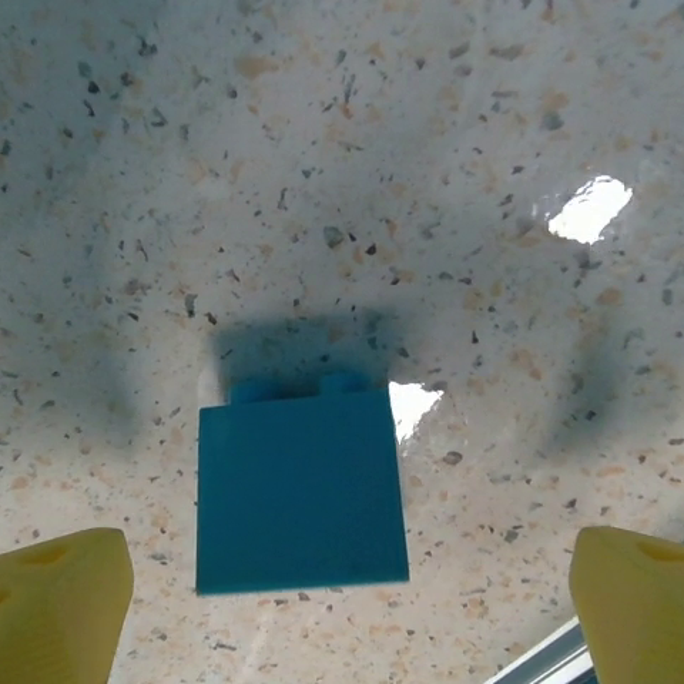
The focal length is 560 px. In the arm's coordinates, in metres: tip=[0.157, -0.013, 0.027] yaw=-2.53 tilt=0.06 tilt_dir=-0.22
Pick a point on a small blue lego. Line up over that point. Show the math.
Small blue lego: pixel (299, 492)
Going straight down, the gripper lands at: (349, 554)
Gap right in the picture ≈ -0.007 m
Gap up in the picture ≈ 0.014 m
Picture right, in the arm's axes = (cos(yaw), sin(yaw)) = (cos(-2.53), sin(-2.53)) = (-0.819, -0.574)
Picture up, in the arm's axes = (-sin(yaw), cos(yaw)) = (0.574, -0.819)
Move = gap right · picture right + gap up · picture up = -0.007 · (-0.819, -0.574) + 0.014 · (0.574, -0.819) = (0.014, -0.007) m
Target = tip + move = (0.157, -0.013) + (0.014, -0.007) = (0.171, -0.020) m
Length of the move = √(0.014² + (-0.007)²) = 0.016 m
Already lined up (within 0.02 m)? 0.016 < 0.02, so yes
